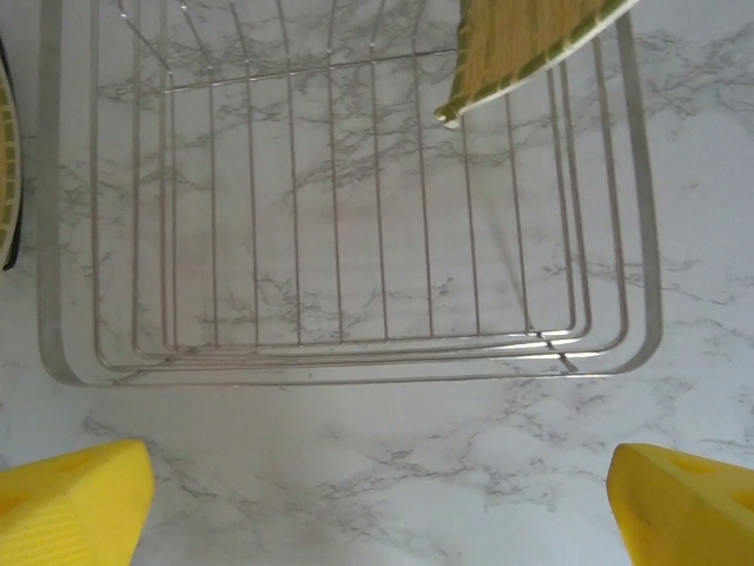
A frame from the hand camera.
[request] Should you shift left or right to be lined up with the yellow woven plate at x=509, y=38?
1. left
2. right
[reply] 2
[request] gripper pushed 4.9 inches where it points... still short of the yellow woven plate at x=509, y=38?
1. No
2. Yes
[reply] 2
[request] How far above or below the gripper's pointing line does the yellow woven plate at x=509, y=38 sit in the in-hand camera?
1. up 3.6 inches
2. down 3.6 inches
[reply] 1
